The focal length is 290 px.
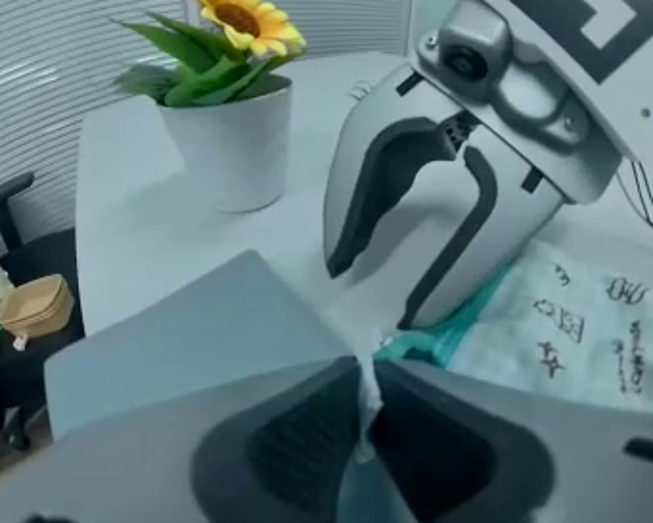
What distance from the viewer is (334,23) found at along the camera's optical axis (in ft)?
3.108

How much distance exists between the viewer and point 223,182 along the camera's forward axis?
0.698ft

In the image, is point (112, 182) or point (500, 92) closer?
point (500, 92)

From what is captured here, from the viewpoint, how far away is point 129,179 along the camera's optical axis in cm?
30.0

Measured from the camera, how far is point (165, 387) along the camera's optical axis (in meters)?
0.128

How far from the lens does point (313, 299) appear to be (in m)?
0.178

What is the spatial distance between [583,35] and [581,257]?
0.189m

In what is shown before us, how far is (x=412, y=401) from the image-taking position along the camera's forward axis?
83mm

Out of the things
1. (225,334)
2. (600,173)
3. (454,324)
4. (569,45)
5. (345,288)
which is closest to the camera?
(569,45)

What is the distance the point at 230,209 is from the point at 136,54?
0.857 m

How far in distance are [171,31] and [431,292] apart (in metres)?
0.207

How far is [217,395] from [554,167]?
138 millimetres

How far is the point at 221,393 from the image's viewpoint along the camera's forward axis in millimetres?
79

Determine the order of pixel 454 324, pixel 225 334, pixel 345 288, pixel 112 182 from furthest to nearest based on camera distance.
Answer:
pixel 112 182
pixel 345 288
pixel 225 334
pixel 454 324

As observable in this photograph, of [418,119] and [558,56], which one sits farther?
[418,119]

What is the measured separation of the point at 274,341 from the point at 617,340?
6.50 inches

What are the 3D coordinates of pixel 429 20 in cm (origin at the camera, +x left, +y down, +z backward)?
(-57.3, -140.4, -126.0)

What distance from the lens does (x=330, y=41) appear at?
99.3 centimetres

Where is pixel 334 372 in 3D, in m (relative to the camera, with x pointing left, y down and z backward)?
(-0.002, 0.040, -0.104)

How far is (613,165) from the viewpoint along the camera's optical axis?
7.5 centimetres

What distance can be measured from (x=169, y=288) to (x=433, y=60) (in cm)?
20.3

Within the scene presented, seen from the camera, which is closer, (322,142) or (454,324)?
(454,324)

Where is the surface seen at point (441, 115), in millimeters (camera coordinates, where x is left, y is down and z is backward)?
(-48, -61, -106)
